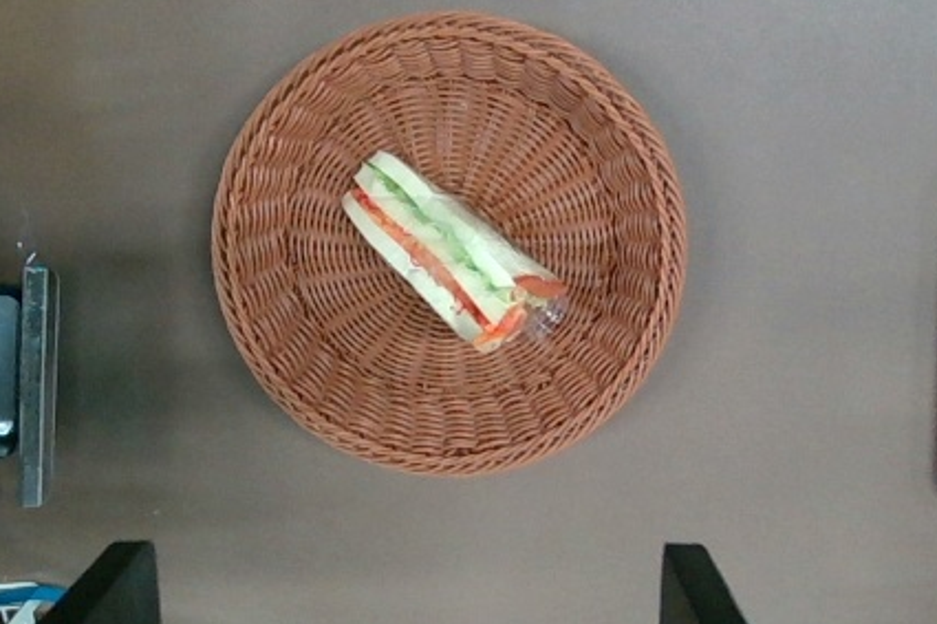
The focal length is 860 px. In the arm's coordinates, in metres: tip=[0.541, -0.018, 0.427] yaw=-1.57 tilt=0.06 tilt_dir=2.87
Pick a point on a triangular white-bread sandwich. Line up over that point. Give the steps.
Triangular white-bread sandwich: at (486, 287)
Where the gripper would land: (463, 249)
Gap right in the picture ≈ 0.012 m
Gap up in the picture ≈ -0.018 m
Picture right, in the arm's axes = (cos(yaw), sin(yaw)) = (cos(-1.57), sin(-1.57)) = (0.001, -1.000)
Picture up, in the arm's axes = (-sin(yaw), cos(yaw)) = (1.000, 0.001)
Move = gap right × picture right + gap up × picture up = 0.012 × (0.001, -1.000) + (-0.018) × (1.000, 0.001) = (-0.018, -0.012) m
Target = tip + move = (0.541, -0.018) + (-0.018, -0.012) = (0.523, -0.030) m
Distance to move = √((-0.018)² + (-0.012)²) = 0.022 m
Lined up already (within 0.02 m)? 0.022 ≥ 0.02, so no
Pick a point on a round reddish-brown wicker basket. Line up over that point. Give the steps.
Round reddish-brown wicker basket: at (490, 104)
Where the gripper would land: (463, 249)
Gap right in the picture ≈ 0.016 m
Gap up in the picture ≈ 0.078 m
Picture right, in the arm's axes = (cos(yaw), sin(yaw)) = (cos(-1.57), sin(-1.57)) = (0.001, -1.000)
Picture up, in the arm's axes = (-sin(yaw), cos(yaw)) = (1.000, 0.001)
Move = gap right × picture right + gap up × picture up = 0.016 × (0.001, -1.000) + 0.078 × (1.000, 0.001) = (0.078, -0.016) m
Target = tip + move = (0.541, -0.018) + (0.078, -0.016) = (0.619, -0.034) m
Distance to move = √(0.078² + (-0.016)²) = 0.080 m
Lined up already (within 0.02 m)? 0.080 ≥ 0.02, so no
